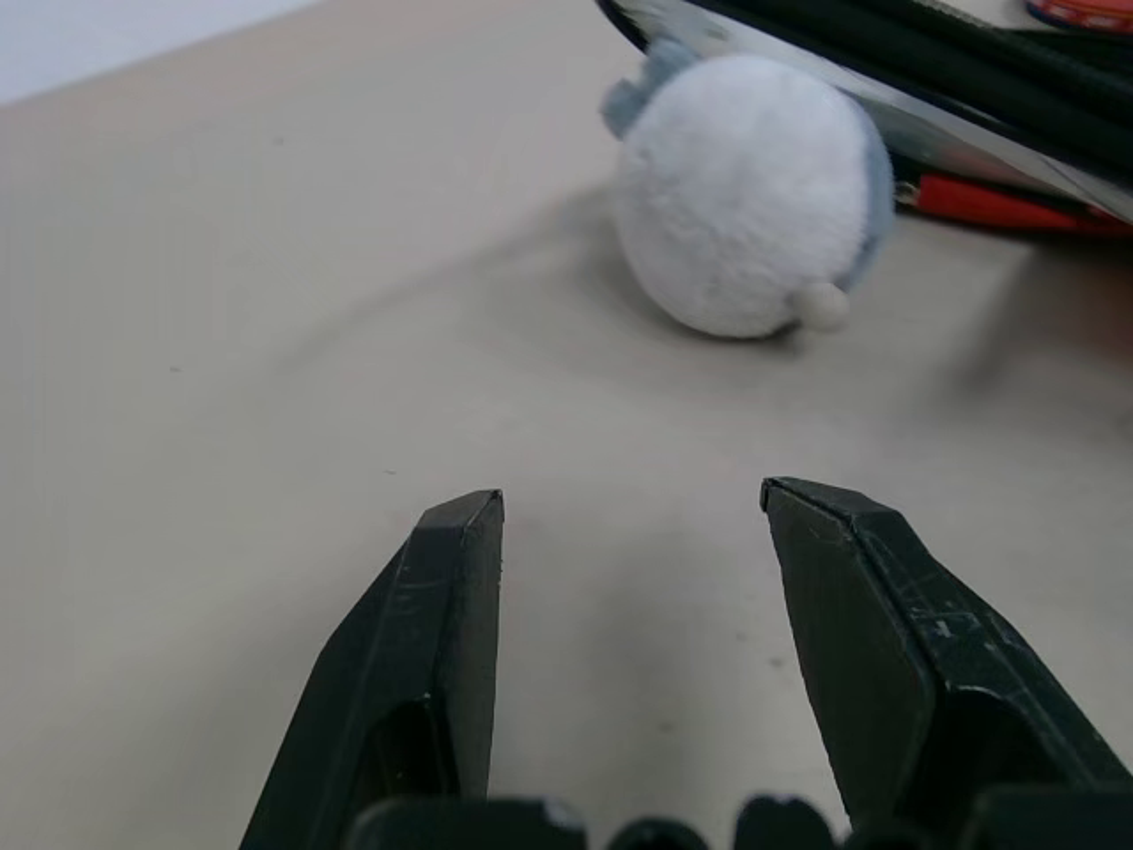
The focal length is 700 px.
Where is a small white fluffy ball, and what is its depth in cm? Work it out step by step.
Location: (753, 192)
Opposite edges: (752, 55), (752, 339)
Apparent size = 339 - 55 = 284 px
True size ~ 7.2 cm
Distance = focal length * true size / apparent size = 700 * 7.2 / 284 = 17.7 cm
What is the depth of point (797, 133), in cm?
16.8
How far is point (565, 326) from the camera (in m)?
0.202
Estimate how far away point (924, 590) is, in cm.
7.0
